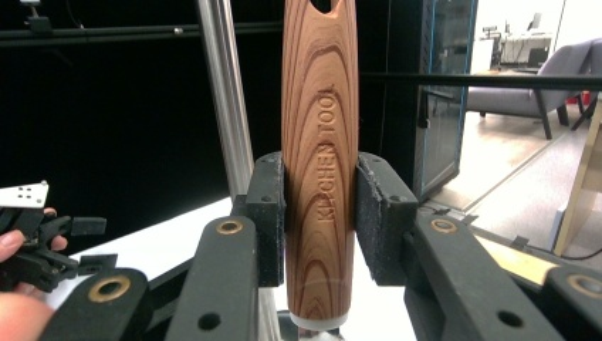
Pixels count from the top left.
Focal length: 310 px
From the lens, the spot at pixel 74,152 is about 39.5 in away.
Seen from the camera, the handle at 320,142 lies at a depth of 3.6 in.
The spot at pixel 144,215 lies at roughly 46.8 in from the camera.
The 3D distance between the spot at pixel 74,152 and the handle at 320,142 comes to 46.5 in.
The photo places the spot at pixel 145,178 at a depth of 45.7 in.
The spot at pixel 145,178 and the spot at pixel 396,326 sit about 43.1 in from each other.
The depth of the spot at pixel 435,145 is 69.3 in.
